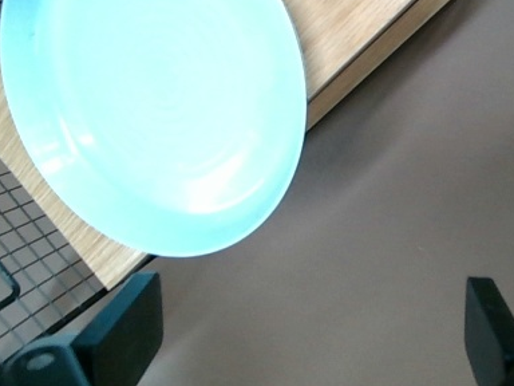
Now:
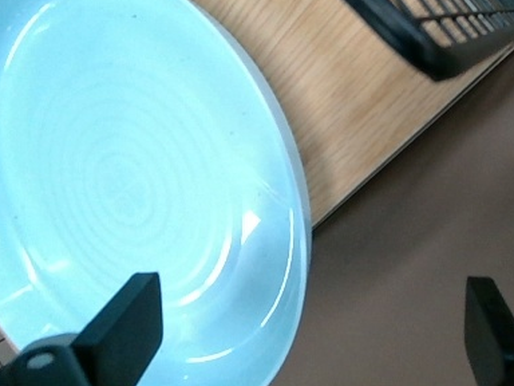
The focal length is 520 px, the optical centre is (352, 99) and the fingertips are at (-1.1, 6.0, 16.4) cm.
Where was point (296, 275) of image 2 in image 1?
[294, 141]
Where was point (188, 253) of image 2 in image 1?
[210, 128]
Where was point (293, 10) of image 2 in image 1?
out of view
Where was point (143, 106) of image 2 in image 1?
[181, 13]
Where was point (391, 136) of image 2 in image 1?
[365, 30]
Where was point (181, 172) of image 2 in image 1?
[207, 63]
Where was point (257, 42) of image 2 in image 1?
out of view
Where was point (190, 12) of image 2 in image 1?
out of view
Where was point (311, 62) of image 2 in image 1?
out of view
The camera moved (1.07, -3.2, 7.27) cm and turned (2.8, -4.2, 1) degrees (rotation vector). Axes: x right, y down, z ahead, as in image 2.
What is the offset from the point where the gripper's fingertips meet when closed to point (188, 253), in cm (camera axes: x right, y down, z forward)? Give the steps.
Match in image 1: (210, 128)
Lens distortion: small
Corrected for the turn = (210, 128) rotated by (-2.8, 4.2, -1) degrees = (250, 155)
Shift in y = 155 − 253 = -98 px
Pixels from centre = 155 − 99 = 56 px
Depth = (focal length × move down − pixels from centre × move ahead) ÷ shift = (520 × (-3.2) − 56 × 7.27) ÷ (-98) = (-1664 − 407.12) ÷ (-98) = -2071.12 ÷ (-98) = 21.1 cm
Right of the camera = (x − centre x) × depth ÷ focal length = (188 − 352) × 21.1 ÷ 520 = -6.7 cm
Down from the camera = (y − centre y) × depth ÷ focal length = (253 − 99) × 21.1 ÷ 520 = 6.2 cm
From the fingertips = (right, down, depth) − fingertips = (-6.7, 6.2, 21.1) − (-1.1, 6.0, 16.4) = (-5.6, 0.2, 4.7) cm
Would the fingertips close on that exact spot? no
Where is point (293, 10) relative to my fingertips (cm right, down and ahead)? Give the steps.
Match in image 1: out of view, so can't triangulate
Depth by eye ≈ 17.0 cm
Right of the camera = (x − centre x) × depth ÷ focal length = (293 − 352) × 17.0 ÷ 520 = -1.9 cm
Down from the camera = (y − centre y) × depth ÷ focal length = (10 − 99) × 17.0 ÷ 520 = -2.9 cm
From the fingertips = (right, down, depth) − fingertips = (-1.9, -2.9, 17.0) − (-1.1, 6.0, 16.4) = (-0.8, -8.9, 0.6) cm
Would the fingertips close on that exact spot? no
